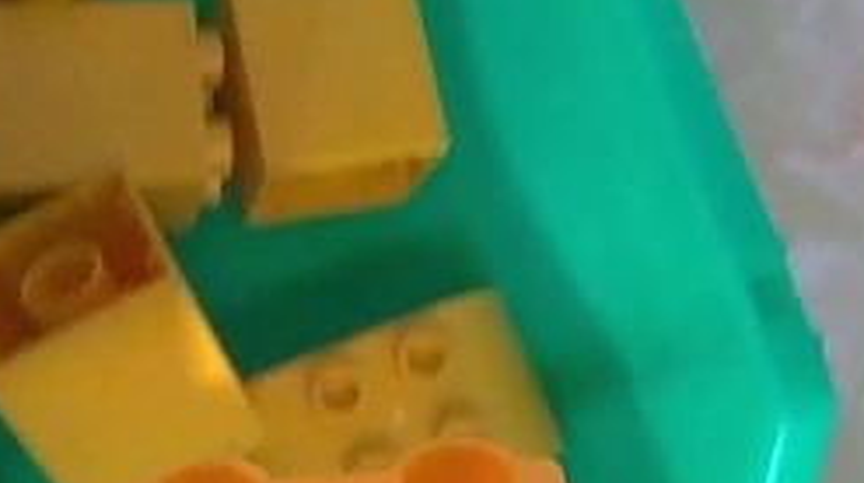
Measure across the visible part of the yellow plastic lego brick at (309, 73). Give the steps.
Physical span ≈ 3.4 cm
Edges: (227, 83), (429, 60)
Span in pixels = √((429 − 227)² + (83 − 60)²) = 203 px
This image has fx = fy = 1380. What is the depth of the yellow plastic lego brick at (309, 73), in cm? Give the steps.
Depth = focal length × physical span ÷ span in pixels = 1380 × 3.4 ÷ 203 = 23.1 cm
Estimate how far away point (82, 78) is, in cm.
22.0
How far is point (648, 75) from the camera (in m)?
0.192
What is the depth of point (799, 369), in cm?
18.6
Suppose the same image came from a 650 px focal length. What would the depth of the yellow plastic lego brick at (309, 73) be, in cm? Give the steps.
Depth = focal length × physical span ÷ span in pixels = 650 × 3.4 ÷ 203 = 10.9 cm
